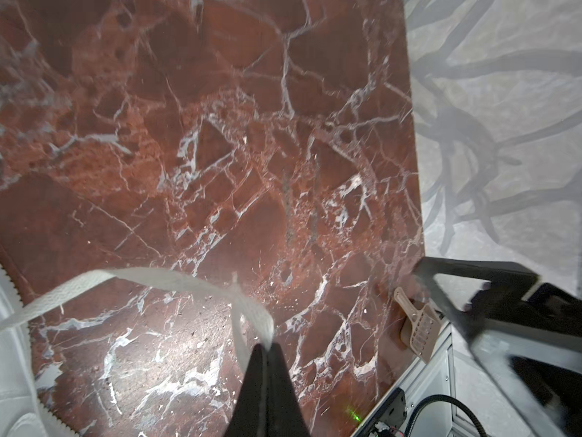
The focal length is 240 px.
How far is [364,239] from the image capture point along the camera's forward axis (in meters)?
0.399

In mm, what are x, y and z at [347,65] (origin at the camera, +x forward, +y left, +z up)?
(345, -76, 197)

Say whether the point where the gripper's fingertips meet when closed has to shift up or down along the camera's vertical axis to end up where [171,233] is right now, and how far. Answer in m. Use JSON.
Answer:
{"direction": "up", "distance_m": 0.037}

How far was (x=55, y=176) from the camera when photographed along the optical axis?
16.6 cm

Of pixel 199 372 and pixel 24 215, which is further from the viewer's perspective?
pixel 199 372

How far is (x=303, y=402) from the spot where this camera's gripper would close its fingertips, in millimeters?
317

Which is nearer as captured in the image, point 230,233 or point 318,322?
point 230,233

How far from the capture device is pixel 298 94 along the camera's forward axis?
0.980 ft

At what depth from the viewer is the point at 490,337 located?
0.396 feet

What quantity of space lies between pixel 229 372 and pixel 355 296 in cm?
21.7

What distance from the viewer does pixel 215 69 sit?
0.767 feet

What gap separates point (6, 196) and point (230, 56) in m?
0.214

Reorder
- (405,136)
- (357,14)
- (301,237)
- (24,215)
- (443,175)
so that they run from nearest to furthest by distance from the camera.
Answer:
(24,215) < (301,237) < (357,14) < (405,136) < (443,175)

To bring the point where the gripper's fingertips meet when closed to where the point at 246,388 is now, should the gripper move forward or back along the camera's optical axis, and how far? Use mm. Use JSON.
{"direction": "back", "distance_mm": 24}

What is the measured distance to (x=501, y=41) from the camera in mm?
409

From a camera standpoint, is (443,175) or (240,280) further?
(443,175)

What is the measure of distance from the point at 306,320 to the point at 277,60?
0.997 feet

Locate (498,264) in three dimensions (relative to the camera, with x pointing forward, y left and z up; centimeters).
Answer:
(19.0, -14.6, -3.1)

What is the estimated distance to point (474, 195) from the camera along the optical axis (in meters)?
0.504

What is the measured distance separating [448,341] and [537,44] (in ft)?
1.830

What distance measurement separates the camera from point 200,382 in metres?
0.250

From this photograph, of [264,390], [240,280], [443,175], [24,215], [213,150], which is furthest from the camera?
[443,175]

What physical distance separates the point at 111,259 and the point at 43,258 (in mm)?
43

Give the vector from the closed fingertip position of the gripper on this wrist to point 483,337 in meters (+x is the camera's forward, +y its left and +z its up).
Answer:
(0.028, -0.097, 0.000)

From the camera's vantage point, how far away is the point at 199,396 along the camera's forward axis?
0.250m

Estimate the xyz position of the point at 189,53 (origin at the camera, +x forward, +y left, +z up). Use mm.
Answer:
(218, 95, 142)

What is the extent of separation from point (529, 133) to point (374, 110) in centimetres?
24.9
